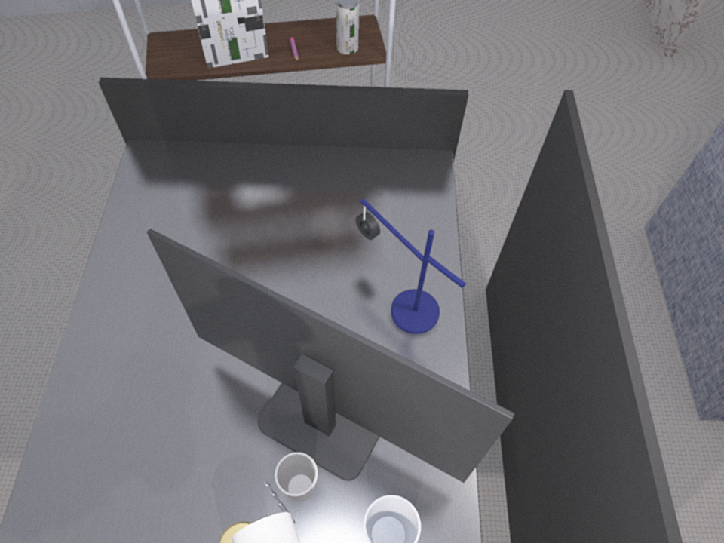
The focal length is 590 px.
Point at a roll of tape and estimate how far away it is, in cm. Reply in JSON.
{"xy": [368, 225], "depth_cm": 119.0}
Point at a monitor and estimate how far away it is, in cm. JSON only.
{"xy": [331, 376], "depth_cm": 89.2}
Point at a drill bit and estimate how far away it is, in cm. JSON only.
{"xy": [278, 501], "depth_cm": 104.2}
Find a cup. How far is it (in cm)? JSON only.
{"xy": [296, 476], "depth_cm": 106.8}
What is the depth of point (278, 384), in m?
1.17
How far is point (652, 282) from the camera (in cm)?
217.3
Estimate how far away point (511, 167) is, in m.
2.46
